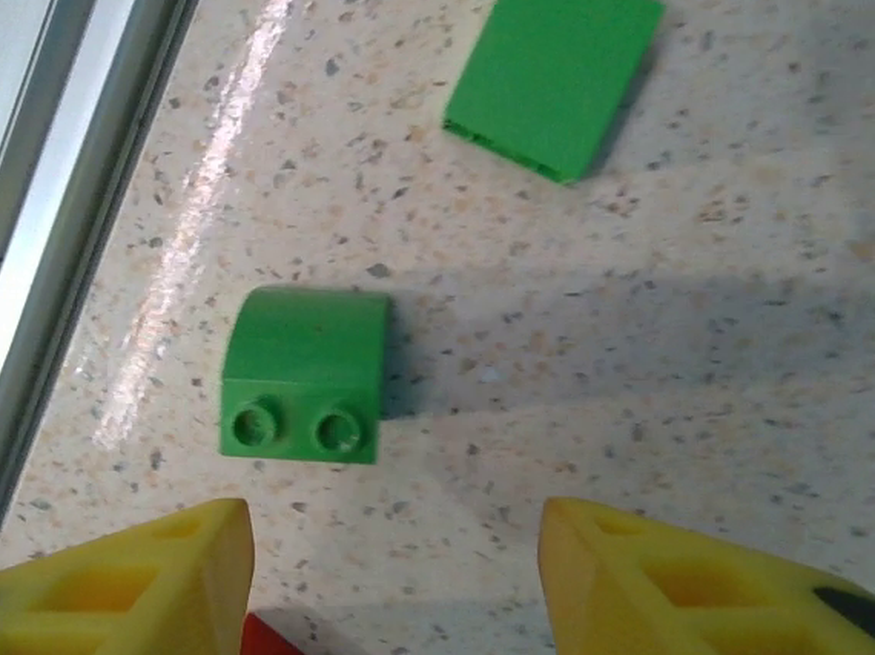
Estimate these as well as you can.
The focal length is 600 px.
Are you pointing at the green lego @ 570,29 closely enough that the miss is under 4 cm? Return a boolean. False
Need depth of the green lego @ 570,29 from the camera. Give it in centimetres. Close to 12.0 cm.
